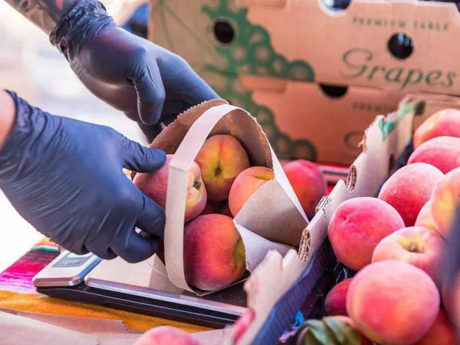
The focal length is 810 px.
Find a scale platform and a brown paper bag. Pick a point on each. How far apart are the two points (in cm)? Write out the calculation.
Scale platform: at (137, 290), depth: about 91.7 cm
Brown paper bag: at (255, 215), depth: about 86.4 cm
Difference in the image plane: about 15.8 cm
Depth difference = 91.7 - 86.4 = 5.3 cm
Total distance = sqrt(difference in the image plane^2 + depth difference^2) = sqrt(15.8^2 + 5.3^2) = 16.7 cm
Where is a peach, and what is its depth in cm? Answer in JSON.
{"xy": [361, 229], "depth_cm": 82.8}
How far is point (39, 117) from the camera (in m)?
0.842
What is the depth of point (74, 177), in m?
0.832
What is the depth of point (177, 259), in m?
0.852
